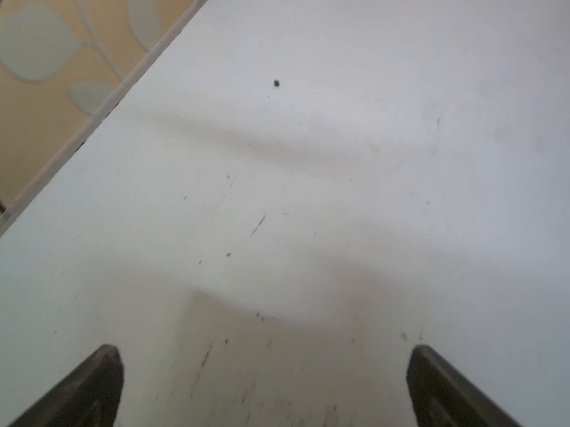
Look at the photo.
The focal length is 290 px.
1. The point at [319, 412] — depth?
About 11.8 cm
2. The point at [151, 414] — depth?
About 12.0 cm
3. The point at [508, 284] — depth?
About 13.7 cm
4. The point at [217, 417] — depth?
About 11.9 cm
5. The point at [308, 57] — depth?
About 22.3 cm
6. The point at [102, 20] — depth?
About 25.3 cm
7. How much distance separates the camera from the point at [243, 137]?
About 18.9 cm
